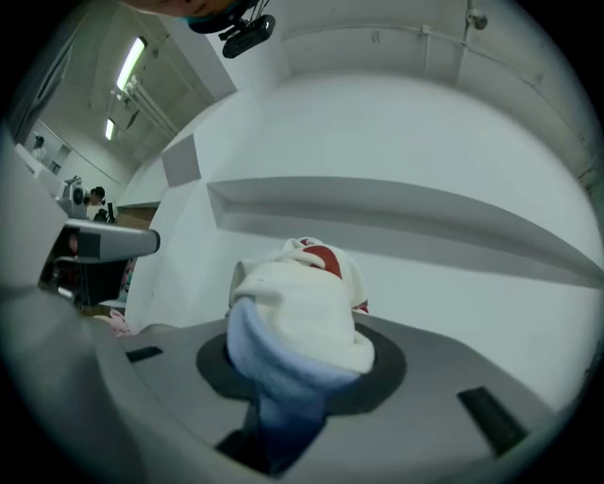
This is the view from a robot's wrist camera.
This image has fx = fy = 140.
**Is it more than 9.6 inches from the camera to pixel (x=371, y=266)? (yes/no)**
Yes

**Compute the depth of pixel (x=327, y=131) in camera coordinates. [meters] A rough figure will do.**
0.44

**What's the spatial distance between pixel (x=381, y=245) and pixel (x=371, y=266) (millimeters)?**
76

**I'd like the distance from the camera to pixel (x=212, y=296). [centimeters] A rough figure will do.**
52

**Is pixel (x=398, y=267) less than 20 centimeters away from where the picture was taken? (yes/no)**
No

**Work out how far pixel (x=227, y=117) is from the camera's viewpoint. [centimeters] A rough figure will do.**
54

